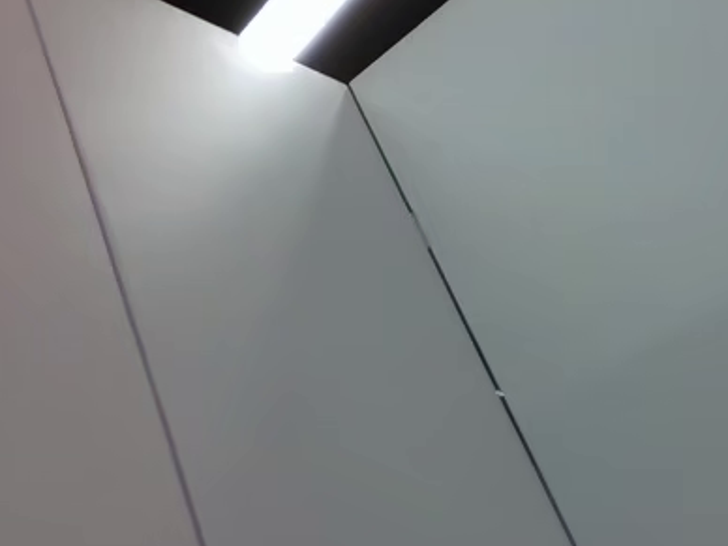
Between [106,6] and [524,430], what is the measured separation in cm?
50.7

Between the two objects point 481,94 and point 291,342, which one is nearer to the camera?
point 291,342

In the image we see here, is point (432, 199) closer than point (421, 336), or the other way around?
point (421, 336)

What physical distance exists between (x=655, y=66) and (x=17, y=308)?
613 millimetres

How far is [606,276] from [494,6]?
32.9 cm

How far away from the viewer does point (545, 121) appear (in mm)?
1077

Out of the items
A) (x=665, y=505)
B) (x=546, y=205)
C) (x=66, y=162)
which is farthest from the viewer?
(x=546, y=205)

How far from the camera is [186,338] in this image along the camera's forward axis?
2.461ft

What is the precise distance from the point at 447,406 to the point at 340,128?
1.161 feet

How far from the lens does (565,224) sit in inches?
40.70

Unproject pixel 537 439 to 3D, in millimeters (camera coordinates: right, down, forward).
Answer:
(153, 148, 997)

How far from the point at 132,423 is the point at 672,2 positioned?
0.636m

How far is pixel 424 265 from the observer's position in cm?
110.1

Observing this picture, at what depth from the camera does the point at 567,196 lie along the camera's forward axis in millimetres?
1040

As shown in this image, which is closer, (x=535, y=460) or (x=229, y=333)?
(x=229, y=333)

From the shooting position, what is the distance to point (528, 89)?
1.101m

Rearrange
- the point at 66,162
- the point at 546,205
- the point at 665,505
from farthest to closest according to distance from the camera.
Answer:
the point at 546,205 > the point at 665,505 > the point at 66,162

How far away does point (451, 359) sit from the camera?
101.1 centimetres

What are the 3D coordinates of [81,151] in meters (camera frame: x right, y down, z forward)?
(-0.193, -0.084, 0.804)

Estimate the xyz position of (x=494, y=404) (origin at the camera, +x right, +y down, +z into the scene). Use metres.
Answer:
(0.116, 0.118, 1.014)

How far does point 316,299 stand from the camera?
0.907 metres

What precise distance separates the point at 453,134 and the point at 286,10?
1.780 metres

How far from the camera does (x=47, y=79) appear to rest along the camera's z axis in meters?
0.832
